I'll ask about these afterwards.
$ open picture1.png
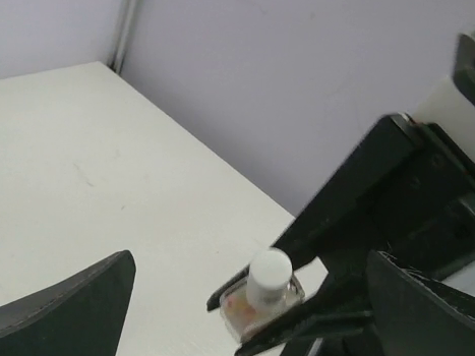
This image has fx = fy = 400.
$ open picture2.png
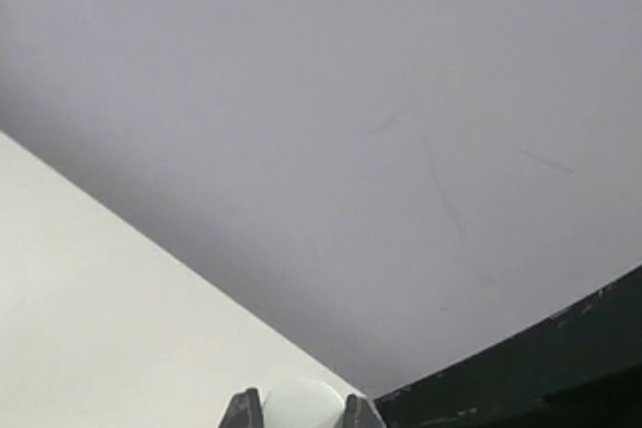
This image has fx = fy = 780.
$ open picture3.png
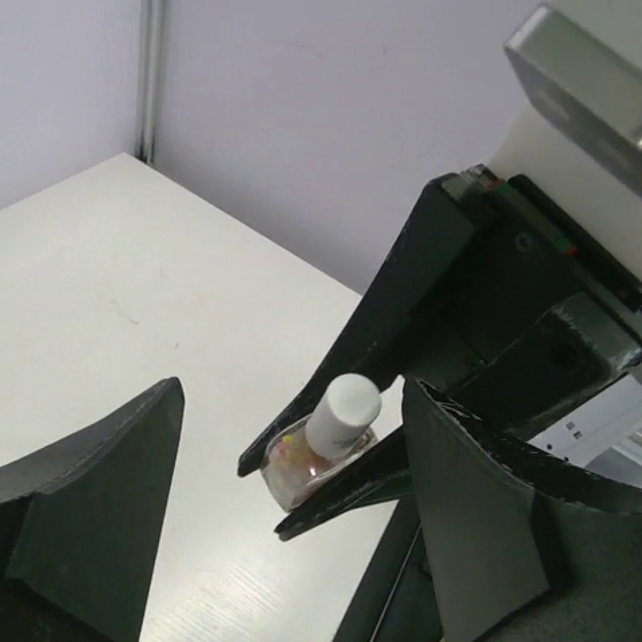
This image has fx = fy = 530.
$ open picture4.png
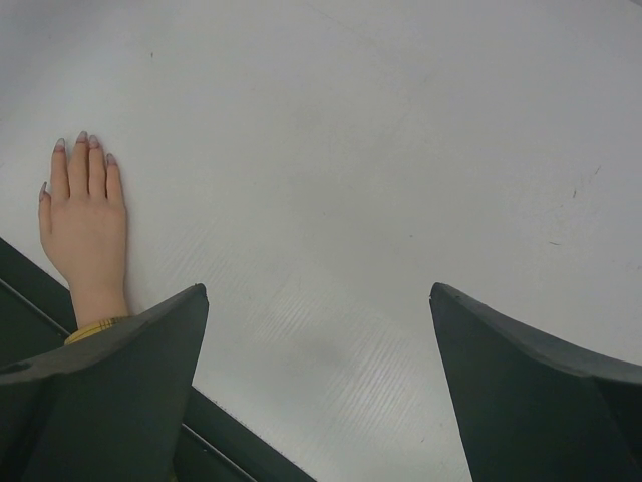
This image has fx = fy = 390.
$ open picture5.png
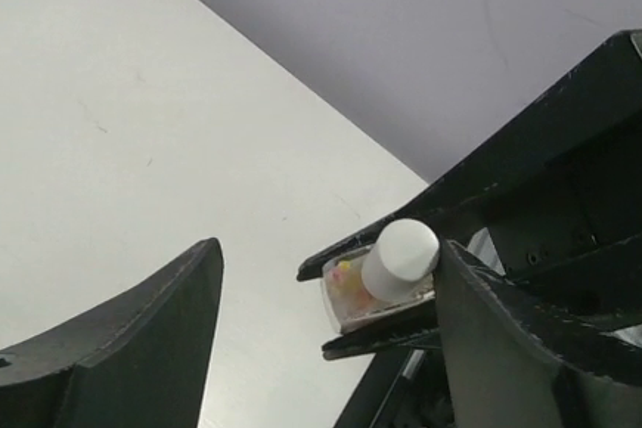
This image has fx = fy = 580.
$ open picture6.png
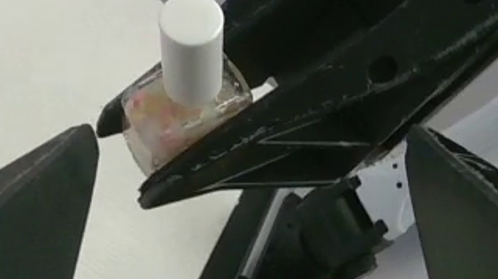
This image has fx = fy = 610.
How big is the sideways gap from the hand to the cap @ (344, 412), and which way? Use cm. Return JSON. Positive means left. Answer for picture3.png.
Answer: {"left_cm": -1.5}
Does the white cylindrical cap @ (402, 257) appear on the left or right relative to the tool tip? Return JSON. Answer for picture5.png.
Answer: {"answer": "right"}
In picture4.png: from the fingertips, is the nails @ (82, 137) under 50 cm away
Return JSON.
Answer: {"answer": true}
